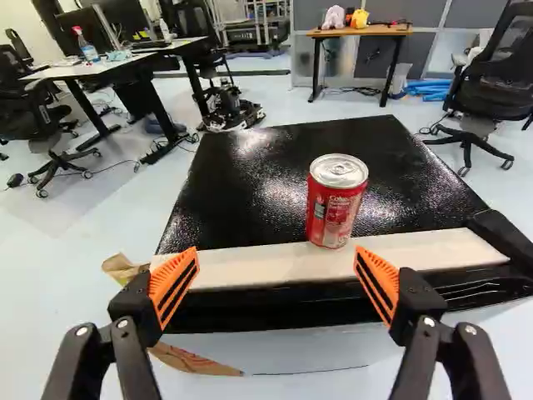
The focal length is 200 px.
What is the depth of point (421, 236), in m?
0.25
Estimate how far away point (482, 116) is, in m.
1.35
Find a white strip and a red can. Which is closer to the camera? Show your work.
White strip: pixel (251, 265), depth ≈ 24.4 cm
Red can: pixel (335, 204), depth ≈ 19.2 cm
Depths: 19.2 < 24.4
Answer: red can
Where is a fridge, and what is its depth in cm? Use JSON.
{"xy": [251, 192], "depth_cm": 33.9}
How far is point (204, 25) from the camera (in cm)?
206.0
